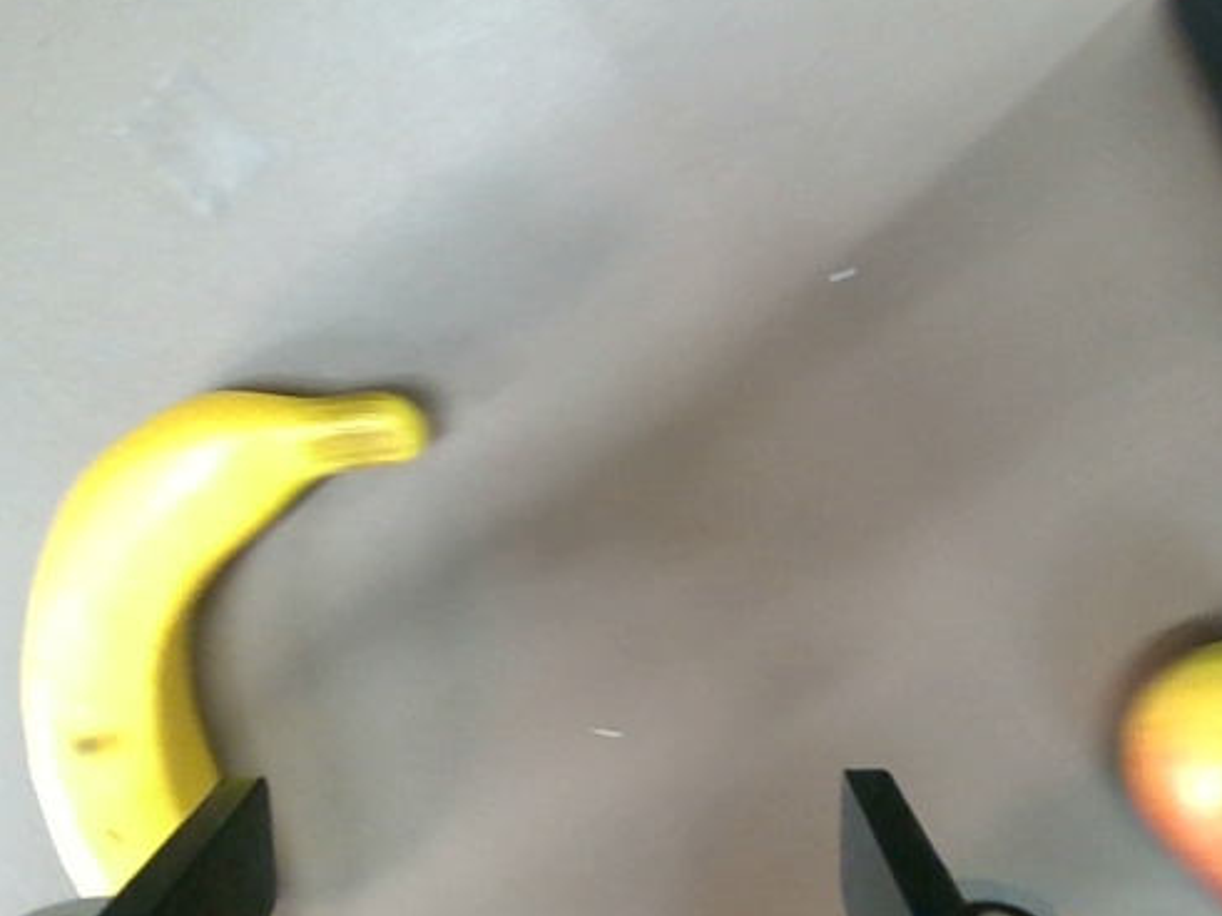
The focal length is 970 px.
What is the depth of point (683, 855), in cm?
29.3
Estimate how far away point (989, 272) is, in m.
0.246
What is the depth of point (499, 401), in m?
0.249
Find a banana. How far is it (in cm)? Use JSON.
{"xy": [207, 471], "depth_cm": 22.3}
